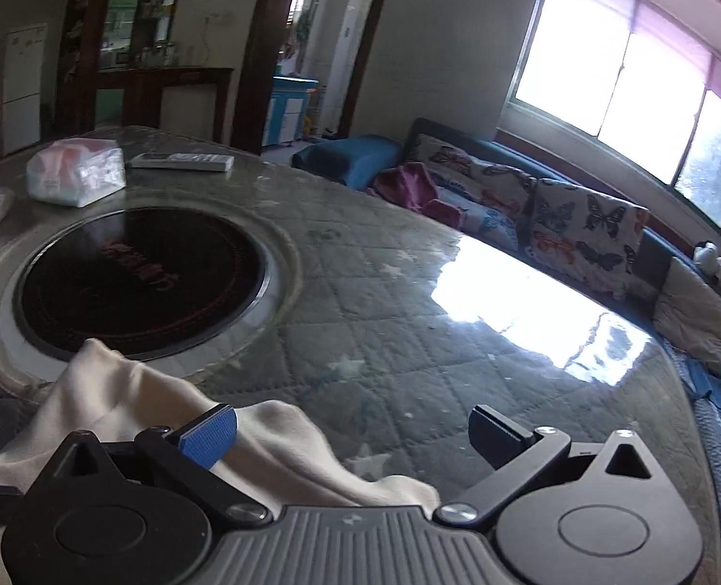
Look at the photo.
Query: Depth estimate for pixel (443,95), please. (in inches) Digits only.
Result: 66.4
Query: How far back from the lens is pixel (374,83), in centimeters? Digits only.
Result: 178.0
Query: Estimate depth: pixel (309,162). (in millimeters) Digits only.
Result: 1211
